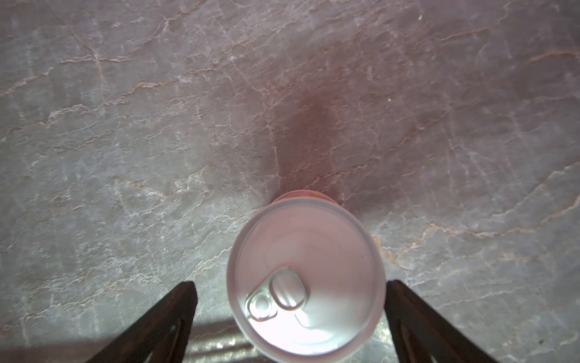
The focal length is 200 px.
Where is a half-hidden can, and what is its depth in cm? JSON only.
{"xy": [307, 270], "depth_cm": 9.8}
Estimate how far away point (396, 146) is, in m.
0.15
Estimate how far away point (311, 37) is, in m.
0.16
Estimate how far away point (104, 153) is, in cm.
17.5
